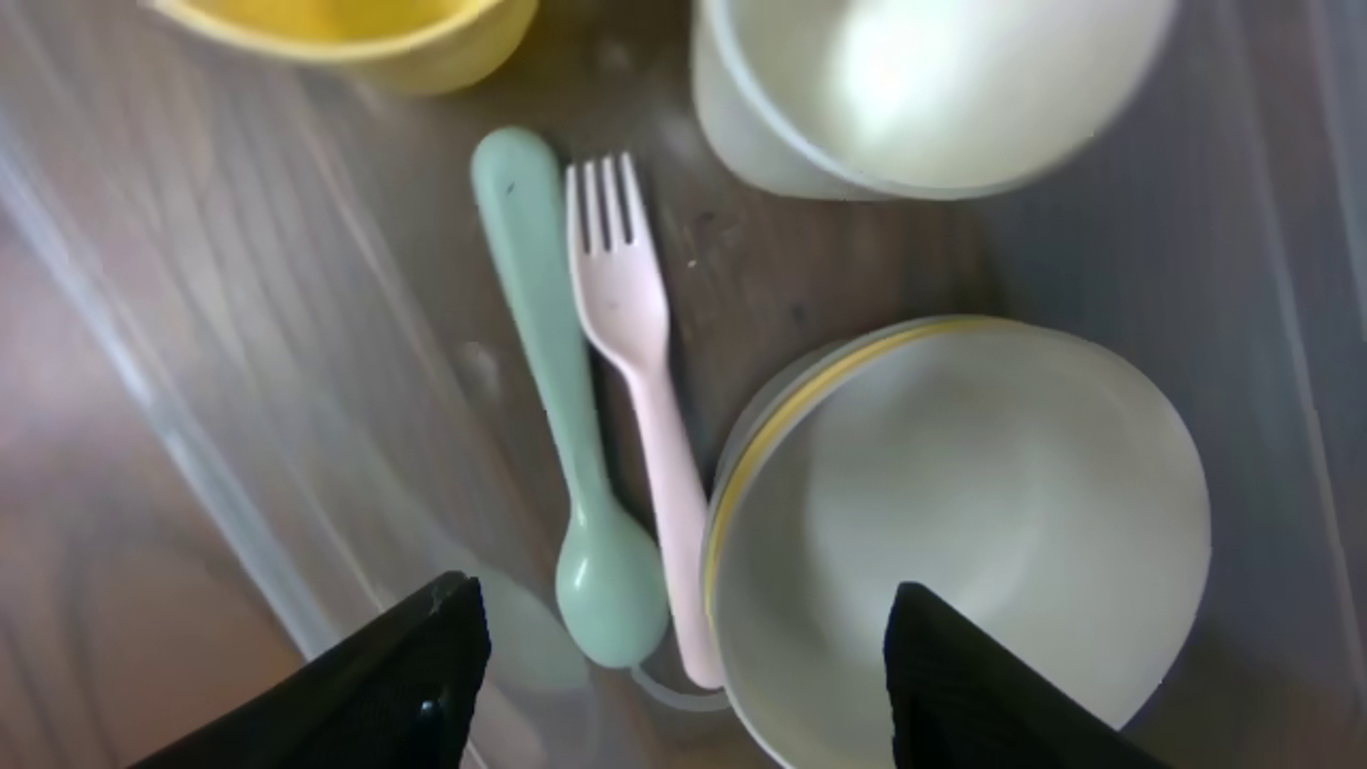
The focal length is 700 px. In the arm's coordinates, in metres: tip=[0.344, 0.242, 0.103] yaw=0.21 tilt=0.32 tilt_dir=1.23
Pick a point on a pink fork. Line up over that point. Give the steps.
Pink fork: at (639, 406)
Where the gripper would land: (613, 437)
Gap right in the picture ~ 0.006 m
Gap up in the picture ~ 0.011 m
Picture right, in the arm's axes = (cos(yaw), sin(yaw)) = (cos(0.21), sin(0.21)) = (0.978, 0.208)
Picture up, in the arm's axes = (-sin(yaw), cos(yaw)) = (-0.208, 0.978)
Move = gap right * picture right + gap up * picture up = 0.006 * (0.978, 0.208) + 0.011 * (-0.208, 0.978) = (0.004, 0.012) m
Goal = tip + move = (0.344, 0.242) + (0.004, 0.012) = (0.348, 0.254) m
Distance to move = sqrt(0.004**2 + 0.012**2) = 0.013 m
Lined up to begin with (within 0.02 m)? 0.013 < 0.02, so yes
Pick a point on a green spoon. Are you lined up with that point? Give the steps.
Green spoon: at (569, 428)
Where the gripper would land: (613, 437)
Gap right in the picture ~ -0.013 m
Gap up in the picture ~ 0.004 m
Picture right, in the arm's axes = (cos(yaw), sin(yaw)) = (cos(0.21), sin(0.21)) = (0.978, 0.208)
Picture up, in the arm's axes = (-sin(yaw), cos(yaw)) = (-0.208, 0.978)
Move = gap right * picture right + gap up * picture up = -0.013 * (0.978, 0.208) + 0.004 * (-0.208, 0.978) = (-0.014, 0.001) m
Goal = tip + move = (0.344, 0.242) + (-0.014, 0.001) = (0.330, 0.243) m
Distance to move = sqrt((-0.014)**2 + 0.001**2) = 0.014 m
Lined up (within 0.02 m)? 0.014 < 0.02, so yes
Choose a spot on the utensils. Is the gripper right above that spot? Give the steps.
Utensils: at (678, 528)
Where the gripper would land: (613, 437)
Gap right in the picture ~ 0.017 m
Gap up in the picture ~ -0.024 m
Picture right, in the arm's axes = (cos(yaw), sin(yaw)) = (cos(0.21), sin(0.21)) = (0.978, 0.208)
Picture up, in the arm's axes = (-sin(yaw), cos(yaw)) = (-0.208, 0.978)
Move = gap right * picture right + gap up * picture up = 0.017 * (0.978, 0.208) + (-0.024) * (-0.208, 0.978) = (0.022, -0.020) m
Goal = tip + move = (0.344, 0.242) + (0.022, -0.020) = (0.366, 0.222) m
Distance to move = sqrt(0.022**2 + (-0.020)**2) = 0.030 m
Lined up (within 0.02 m)? 0.030 >= 0.02, so no
